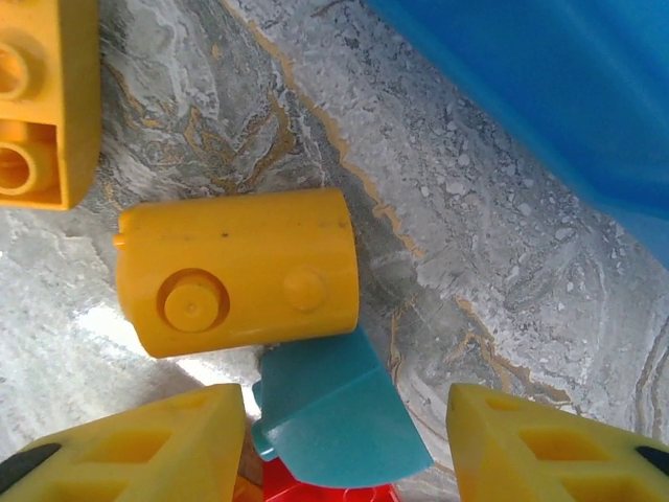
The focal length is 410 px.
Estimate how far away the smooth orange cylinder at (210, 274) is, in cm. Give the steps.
Physical span ~ 4.6 cm
Edges: (117, 283), (356, 262)
Span in the image = sqrt((356 - 117)**2 + (283 - 262)**2) = 240 px
Depth = focal length * physical span / span in the image = 410 * 4.6 / 240 = 7.9 cm
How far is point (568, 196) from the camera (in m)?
0.119
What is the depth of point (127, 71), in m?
0.090
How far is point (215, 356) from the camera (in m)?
0.112
